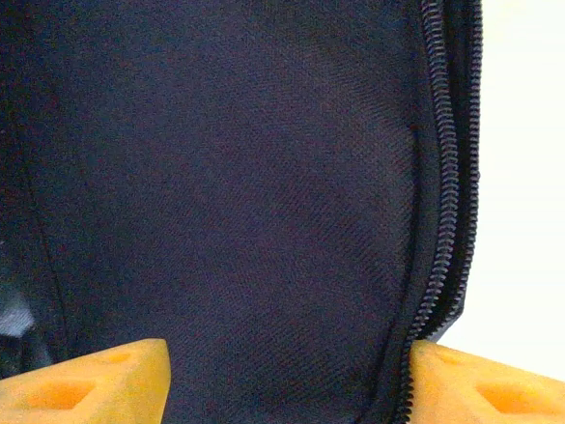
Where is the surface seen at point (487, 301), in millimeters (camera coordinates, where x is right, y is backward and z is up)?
(99, -183, -43)

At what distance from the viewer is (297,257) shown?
0.363ft

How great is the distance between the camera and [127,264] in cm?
14.6

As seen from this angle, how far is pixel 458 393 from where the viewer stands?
6.5 centimetres

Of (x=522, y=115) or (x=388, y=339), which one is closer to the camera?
(x=388, y=339)

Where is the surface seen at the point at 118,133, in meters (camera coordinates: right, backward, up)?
(-0.063, -0.144, 0.030)

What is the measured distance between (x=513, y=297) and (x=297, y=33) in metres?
0.159

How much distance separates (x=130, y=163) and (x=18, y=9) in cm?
7.9

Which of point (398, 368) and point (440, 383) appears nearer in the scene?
point (440, 383)

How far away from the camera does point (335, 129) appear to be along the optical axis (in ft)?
0.339

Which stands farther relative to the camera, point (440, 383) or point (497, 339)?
point (497, 339)

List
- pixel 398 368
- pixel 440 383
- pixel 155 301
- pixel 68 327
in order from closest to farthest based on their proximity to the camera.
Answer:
pixel 440 383 → pixel 398 368 → pixel 155 301 → pixel 68 327

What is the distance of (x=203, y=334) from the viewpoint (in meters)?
0.124

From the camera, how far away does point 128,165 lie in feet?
0.470

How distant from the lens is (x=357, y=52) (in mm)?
103

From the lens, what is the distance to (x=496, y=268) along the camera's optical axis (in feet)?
0.589

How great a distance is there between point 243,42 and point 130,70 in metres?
0.050

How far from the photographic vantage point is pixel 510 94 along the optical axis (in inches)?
6.57

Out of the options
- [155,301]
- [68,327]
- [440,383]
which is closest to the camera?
[440,383]

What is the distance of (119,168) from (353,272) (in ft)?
0.324

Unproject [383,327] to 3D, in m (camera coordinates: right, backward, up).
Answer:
(0.026, -0.099, -0.030)

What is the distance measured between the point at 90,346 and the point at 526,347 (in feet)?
0.666

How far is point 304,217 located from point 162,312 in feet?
0.216
